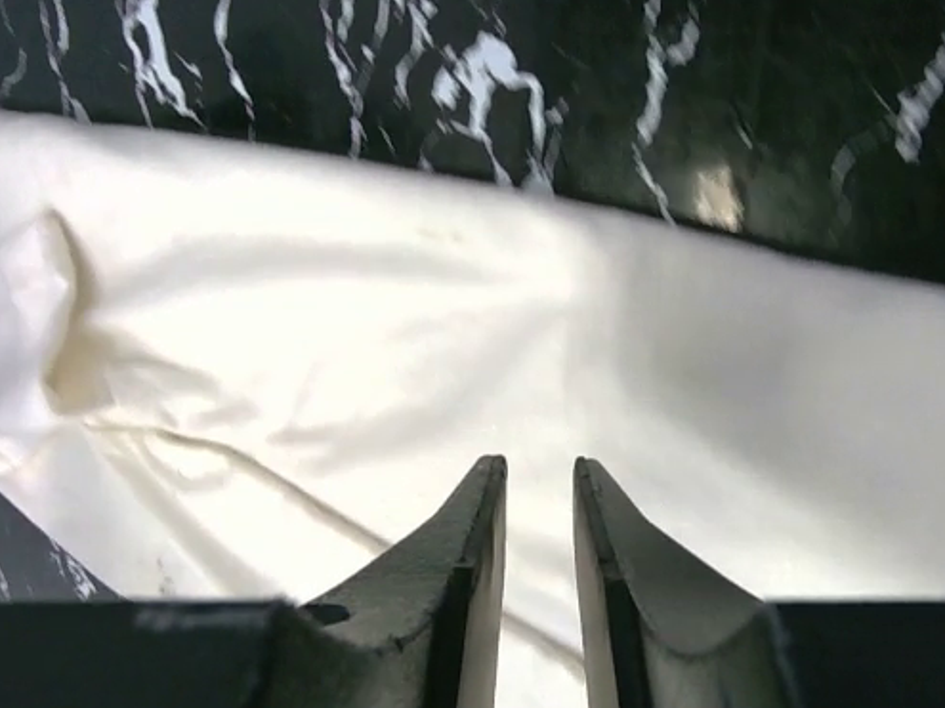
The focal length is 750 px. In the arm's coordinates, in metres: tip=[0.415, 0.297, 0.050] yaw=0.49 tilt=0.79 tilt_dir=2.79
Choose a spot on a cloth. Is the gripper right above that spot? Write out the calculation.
Cloth: at (226, 359)
Going straight down, the gripper lands at: (624, 419)
Gap right in the image ≈ -0.149 m
Gap up in the image ≈ -0.007 m (measured parallel to the ground, though from here the point appears above the landing spot)
Image right, in the arm's axes = (cos(yaw), sin(yaw)) = (cos(0.49), sin(0.49)) = (0.882, 0.471)
Image up, in the arm's axes = (-sin(yaw), cos(yaw)) = (-0.471, 0.882)
Move = gap right × image right + gap up × image up = -0.149 × (0.882, 0.471) + (-0.007) × (-0.471, 0.882) = (-0.128, -0.076) m
Target = tip + move = (0.415, 0.297) + (-0.128, -0.076) = (0.287, 0.221) m
Distance to move = √((-0.128)² + (-0.076)²) = 0.149 m
Lined up (within 0.02 m)? 0.149 ≥ 0.02, so no
